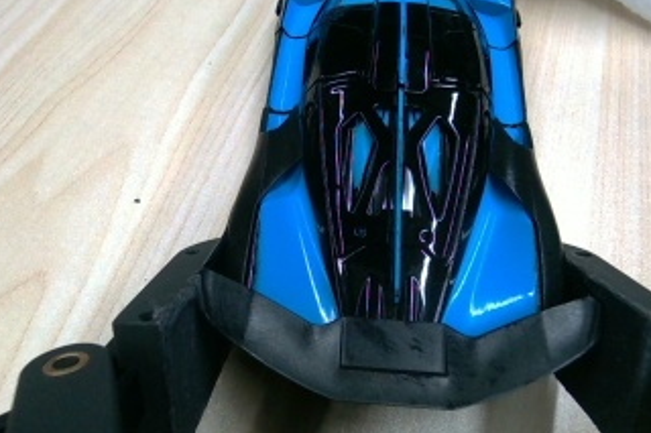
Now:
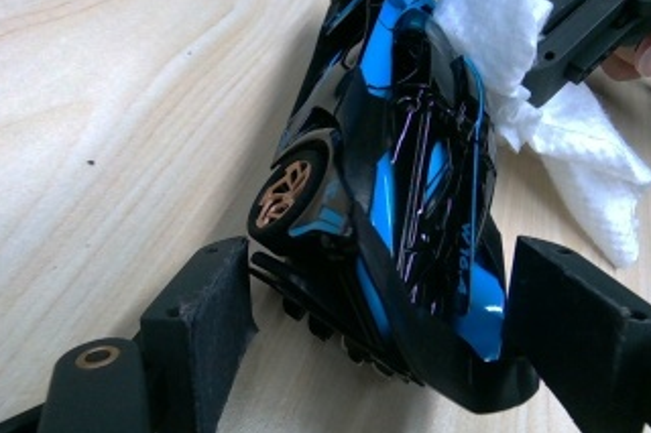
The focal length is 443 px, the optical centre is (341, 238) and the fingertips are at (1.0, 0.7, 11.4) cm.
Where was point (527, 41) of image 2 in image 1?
out of view
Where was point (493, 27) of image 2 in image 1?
out of view
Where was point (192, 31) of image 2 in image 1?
[209, 39]
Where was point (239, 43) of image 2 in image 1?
[256, 34]
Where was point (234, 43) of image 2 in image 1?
[252, 36]
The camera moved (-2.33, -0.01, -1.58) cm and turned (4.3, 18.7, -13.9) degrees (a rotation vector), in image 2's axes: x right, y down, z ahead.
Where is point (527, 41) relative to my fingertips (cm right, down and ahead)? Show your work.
Match in image 1: out of view, so can't triangulate
Depth ≈ 12.0 cm
Right of the camera = (x - centre x) · depth / focal length = (527 - 341) · 12.0 / 443 = 5.0 cm
Down from the camera = (y - centre y) · depth / focal length = (41 - 238) · 12.0 / 443 = -5.3 cm
Offset = (right, down, depth) - fingertips = (5.0, -5.3, 12.0) - (1.0, 0.7, 11.4) = (4.0, -6.0, 0.6) cm
If I closed now, would that point be between the fingertips? no
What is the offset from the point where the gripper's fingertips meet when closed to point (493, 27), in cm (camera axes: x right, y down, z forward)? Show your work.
Match in image 1: out of view, so can't triangulate
Depth ≈ 12.1 cm
Right of the camera = (x - centre x) · depth / focal length = (493 - 341) · 12.1 / 443 = 4.2 cm
Down from the camera = (y - centre y) · depth / focal length = (27 - 238) · 12.1 / 443 = -5.8 cm
Offset = (right, down, depth) - fingertips = (4.2, -5.8, 12.1) - (1.0, 0.7, 11.4) = (3.2, -6.5, 0.7) cm
If I closed now, would that point be between the fingertips? no
